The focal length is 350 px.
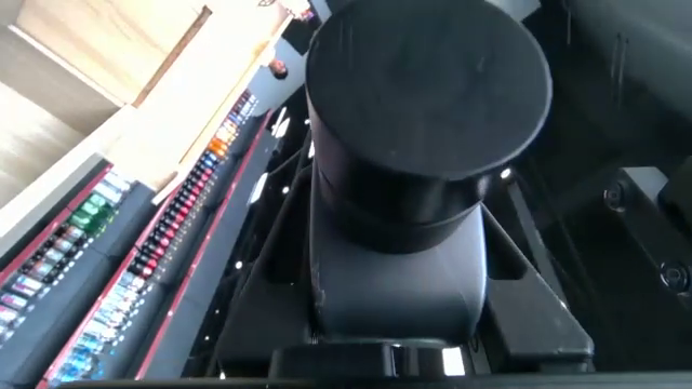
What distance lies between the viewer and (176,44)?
69.6 centimetres

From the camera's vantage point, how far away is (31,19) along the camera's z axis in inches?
26.66

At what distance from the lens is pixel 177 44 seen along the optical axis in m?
0.693

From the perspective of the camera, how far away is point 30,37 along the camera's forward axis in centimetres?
68.9

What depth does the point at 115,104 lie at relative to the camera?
777 millimetres
